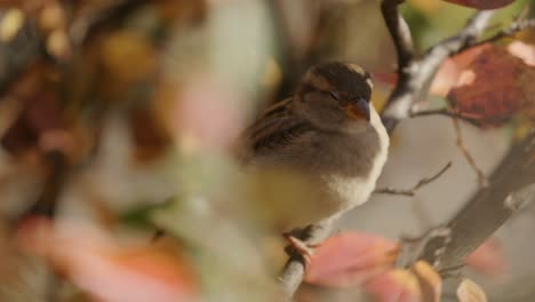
The bird at (322,144) and the red leaf at (351,259) sit about 6.6 cm from each other.
From the viewpoint of this photo, the red leaf at (351,259) is 60.6 cm away.
Between the bird at (322,144) and the spot at (4,81), the one that comes first in depth is the bird at (322,144).
The distance from the camera to the spot at (20,84) is 78.2 cm.
The distance separating the spot at (396,72) and the spot at (4,81) is roughly 31.2 cm.
In this image, the depth of the spot at (396,72) is roughly 61.5 cm.
